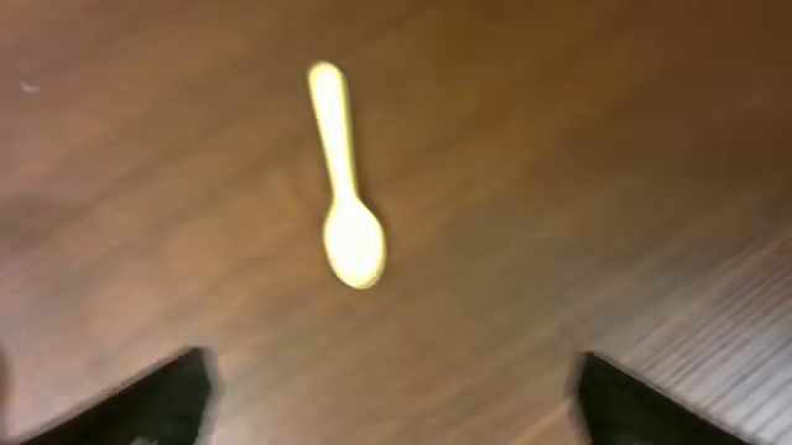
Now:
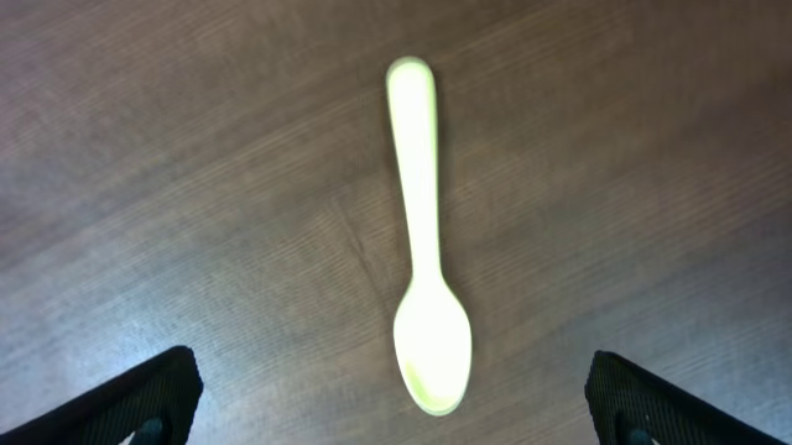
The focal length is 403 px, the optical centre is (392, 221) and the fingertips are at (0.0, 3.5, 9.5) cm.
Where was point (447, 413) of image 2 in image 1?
[367, 287]
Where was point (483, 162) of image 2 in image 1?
[382, 125]
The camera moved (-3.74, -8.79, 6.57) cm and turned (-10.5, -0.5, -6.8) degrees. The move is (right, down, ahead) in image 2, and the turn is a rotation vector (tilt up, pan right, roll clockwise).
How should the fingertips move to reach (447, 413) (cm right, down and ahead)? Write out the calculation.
Same point in image 1: (367, 287)
Lens distortion: small
With the camera's turn undone = (367, 287) rotated by (10.5, 0.5, 6.8) degrees = (368, 210)
Parallax in y = 210 - 413 = -203 px
Pixels from centre = 210 - 221 = -11 px
Depth = (focal length · move down - pixels from centre · move ahead) / parallax = (403 · (-8.79) - (-11) · 6.57) / (-203) = (-3542.37 - (-72.27)) / (-203) = -3470.1 / (-203) = 17.1 cm
Right of the camera = (x - centre x) · depth / focal length = (447 - 392) · 17.1 / 403 = 2.3 cm
Down from the camera = (y - centre y) · depth / focal length = (413 - 221) · 17.1 / 403 = 8.1 cm
Offset = (right, down, depth) - fingertips = (2.3, 8.1, 17.1) - (0.0, 3.5, 9.5) = (2.3, 4.6, 7.6) cm
Would the fingertips close on that exact spot? no
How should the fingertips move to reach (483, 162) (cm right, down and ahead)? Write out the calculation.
Same point in image 1: (382, 125)
Lens distortion: small
With the camera's turn undone = (382, 125) rotated by (10.5, 0.5, 6.8) degrees = (402, 42)
Parallax in y = 42 - 162 = -120 px
Pixels from centre = 42 - 221 = -179 px
Depth = (focal length · move down - pixels from centre · move ahead) / parallax = (403 · (-8.79) - (-179) · 6.57) / (-120) = (-3542.37 - (-1176.03)) / (-120) = -2366.34 / (-120) = 19.7 cm
Right of the camera = (x - centre x) · depth / focal length = (483 - 392) · 19.7 / 403 = 4.4 cm
Down from the camera = (y - centre y) · depth / focal length = (162 - 221) · 19.7 / 403 = -2.9 cm
Offset = (right, down, depth) - fingertips = (4.4, -2.9, 19.7) - (0.0, 3.5, 9.5) = (4.4, -6.4, 10.2) cm
Would the fingertips close on that exact spot? no
